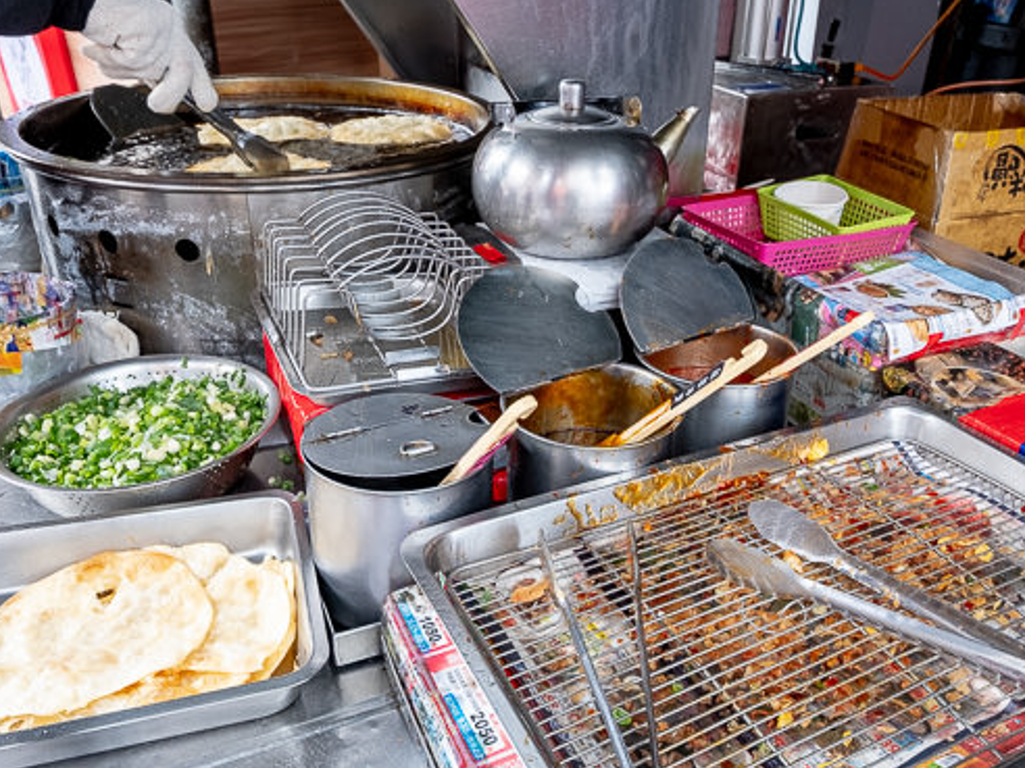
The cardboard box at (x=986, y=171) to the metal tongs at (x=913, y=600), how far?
~69.2 cm
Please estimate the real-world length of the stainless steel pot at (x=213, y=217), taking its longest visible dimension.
~48.2 cm
